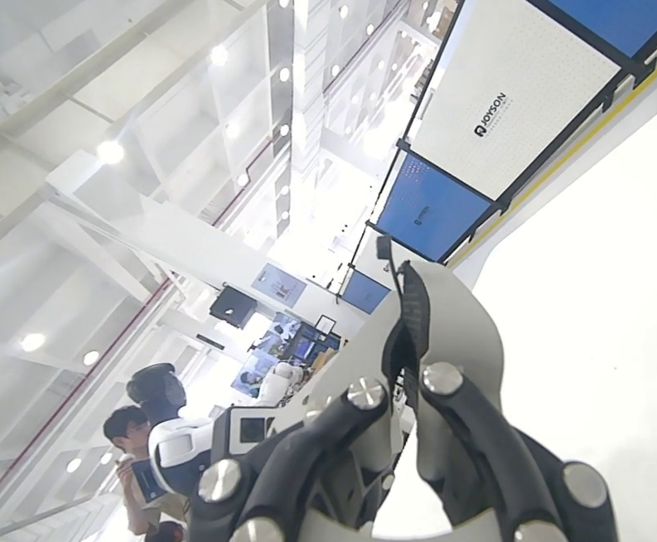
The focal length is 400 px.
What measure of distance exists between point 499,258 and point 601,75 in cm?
206.8

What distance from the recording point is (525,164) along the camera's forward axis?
2509mm

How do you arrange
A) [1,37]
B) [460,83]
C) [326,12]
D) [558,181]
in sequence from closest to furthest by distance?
[558,181] → [460,83] → [1,37] → [326,12]

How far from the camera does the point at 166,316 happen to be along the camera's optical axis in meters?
7.38

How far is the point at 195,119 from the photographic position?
673.5 centimetres

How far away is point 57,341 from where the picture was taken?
6.58 m

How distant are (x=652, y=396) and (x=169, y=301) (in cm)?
752.4

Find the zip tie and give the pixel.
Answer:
[382,248]

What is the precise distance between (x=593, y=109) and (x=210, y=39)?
5.34 m

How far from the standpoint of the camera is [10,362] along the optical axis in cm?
603.8

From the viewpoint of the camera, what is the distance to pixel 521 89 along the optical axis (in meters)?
2.16

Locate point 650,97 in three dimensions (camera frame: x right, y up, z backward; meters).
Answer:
(1.513, 0.825, -1.508)

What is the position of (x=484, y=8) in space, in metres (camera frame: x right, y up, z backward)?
(0.865, 1.421, -1.968)

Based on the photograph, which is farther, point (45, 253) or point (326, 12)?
point (326, 12)

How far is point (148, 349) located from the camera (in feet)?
24.06

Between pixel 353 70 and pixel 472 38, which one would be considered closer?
pixel 472 38

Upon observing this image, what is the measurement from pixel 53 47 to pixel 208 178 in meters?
2.50

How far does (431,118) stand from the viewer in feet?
8.76
